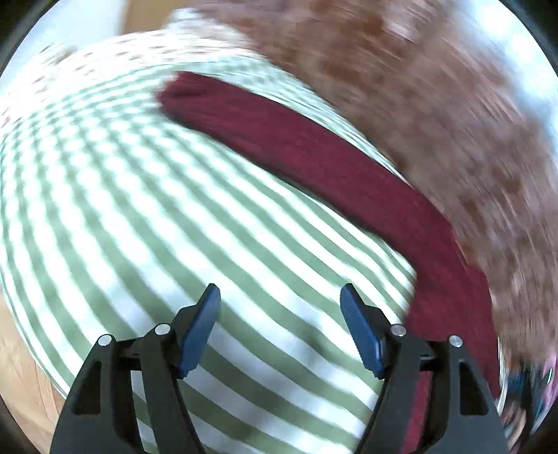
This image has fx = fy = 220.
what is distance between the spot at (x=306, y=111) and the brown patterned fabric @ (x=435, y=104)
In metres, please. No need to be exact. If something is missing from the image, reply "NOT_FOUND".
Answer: 0.25 meters.
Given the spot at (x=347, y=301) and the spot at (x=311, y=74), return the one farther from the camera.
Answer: The spot at (x=311, y=74).
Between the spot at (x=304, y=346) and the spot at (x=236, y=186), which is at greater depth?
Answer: The spot at (x=236, y=186).
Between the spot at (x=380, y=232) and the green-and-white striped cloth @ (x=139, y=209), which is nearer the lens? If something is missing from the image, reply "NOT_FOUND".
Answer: The green-and-white striped cloth @ (x=139, y=209).
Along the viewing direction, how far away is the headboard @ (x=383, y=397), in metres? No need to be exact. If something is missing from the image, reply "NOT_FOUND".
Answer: NOT_FOUND
